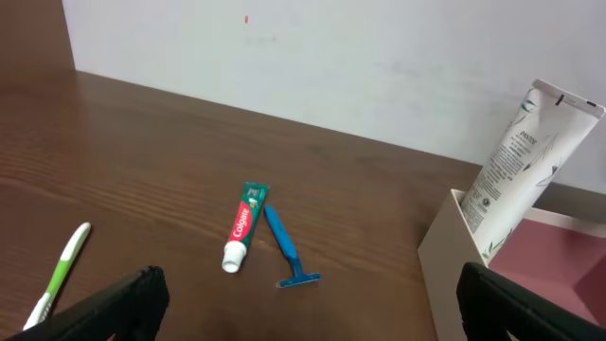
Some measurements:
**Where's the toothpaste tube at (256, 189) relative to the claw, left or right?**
Left!

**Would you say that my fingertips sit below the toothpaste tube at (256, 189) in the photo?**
Yes.

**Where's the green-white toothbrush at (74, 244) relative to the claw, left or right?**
Left!

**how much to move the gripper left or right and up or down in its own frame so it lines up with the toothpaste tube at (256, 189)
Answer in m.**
In the gripper's own frame, pointing the fingers straight at the toothpaste tube at (256, 189) calls for a shift of 0.063 m to the left and 0.119 m down.

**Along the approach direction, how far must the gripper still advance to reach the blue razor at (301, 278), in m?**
About 0.148 m.

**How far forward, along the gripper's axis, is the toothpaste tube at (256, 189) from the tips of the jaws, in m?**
The toothpaste tube at (256, 189): 0.267 m.

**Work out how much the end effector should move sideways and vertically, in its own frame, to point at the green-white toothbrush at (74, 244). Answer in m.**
Move 0.208 m to the left and 0.108 m down.

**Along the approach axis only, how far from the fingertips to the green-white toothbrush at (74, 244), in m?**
About 0.146 m, forward only.

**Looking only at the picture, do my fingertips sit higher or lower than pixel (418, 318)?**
In the picture, the fingertips appear higher than pixel (418, 318).

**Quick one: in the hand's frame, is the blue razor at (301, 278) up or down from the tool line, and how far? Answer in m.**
The up/down offset of the blue razor at (301, 278) from the tool axis, in gripper coordinates, is 0.148 m down.

